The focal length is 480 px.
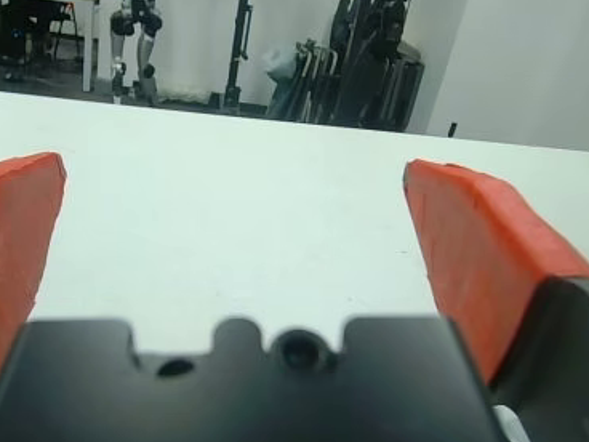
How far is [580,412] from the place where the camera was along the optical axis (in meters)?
0.08

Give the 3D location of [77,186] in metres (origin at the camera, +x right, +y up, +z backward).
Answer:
(-0.177, 0.028, -0.376)

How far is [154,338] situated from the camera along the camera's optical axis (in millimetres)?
249

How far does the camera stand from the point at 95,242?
0.31 meters

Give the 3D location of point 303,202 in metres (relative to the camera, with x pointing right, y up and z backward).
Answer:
(0.008, 0.018, -0.460)

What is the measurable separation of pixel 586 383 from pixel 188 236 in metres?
0.30

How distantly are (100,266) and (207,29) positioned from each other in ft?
9.93

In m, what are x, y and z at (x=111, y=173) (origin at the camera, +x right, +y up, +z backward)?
(-0.164, 0.042, -0.415)

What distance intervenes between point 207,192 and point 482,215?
34.8 centimetres

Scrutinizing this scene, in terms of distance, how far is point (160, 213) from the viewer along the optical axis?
0.37m

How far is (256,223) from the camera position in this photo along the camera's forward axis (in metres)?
0.40

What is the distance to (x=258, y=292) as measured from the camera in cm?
31.2

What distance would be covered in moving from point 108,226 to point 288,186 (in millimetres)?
205

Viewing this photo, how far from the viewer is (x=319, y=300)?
1.058 ft

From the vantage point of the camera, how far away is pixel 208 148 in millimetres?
534

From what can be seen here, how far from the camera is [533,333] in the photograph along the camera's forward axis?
8.4 cm
